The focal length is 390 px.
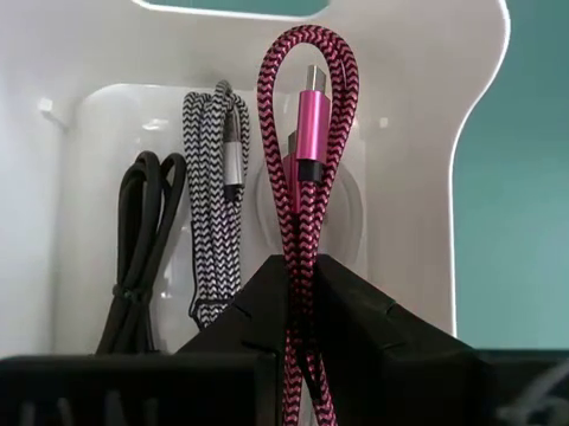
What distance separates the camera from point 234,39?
4.95 inches

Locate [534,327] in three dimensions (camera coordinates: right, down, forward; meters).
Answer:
(0.114, 0.052, 0.180)

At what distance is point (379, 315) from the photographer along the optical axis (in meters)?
0.072

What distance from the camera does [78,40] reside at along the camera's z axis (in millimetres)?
120

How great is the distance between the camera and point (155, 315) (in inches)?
5.76

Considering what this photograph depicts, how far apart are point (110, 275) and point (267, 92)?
0.095 m

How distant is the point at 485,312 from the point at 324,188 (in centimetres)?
12.4

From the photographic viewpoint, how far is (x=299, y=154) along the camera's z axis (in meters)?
0.094

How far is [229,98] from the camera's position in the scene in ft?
0.470

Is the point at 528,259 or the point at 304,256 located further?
the point at 528,259

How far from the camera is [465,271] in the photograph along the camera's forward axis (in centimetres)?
17.6

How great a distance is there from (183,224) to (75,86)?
0.214 ft

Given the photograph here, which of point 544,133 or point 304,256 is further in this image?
point 544,133

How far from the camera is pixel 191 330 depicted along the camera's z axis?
14.9 centimetres

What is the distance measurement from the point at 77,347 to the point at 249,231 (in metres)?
0.078

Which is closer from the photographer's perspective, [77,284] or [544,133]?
[77,284]

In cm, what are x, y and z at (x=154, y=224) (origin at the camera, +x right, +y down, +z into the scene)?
(-4.7, 0.4, 13.8)

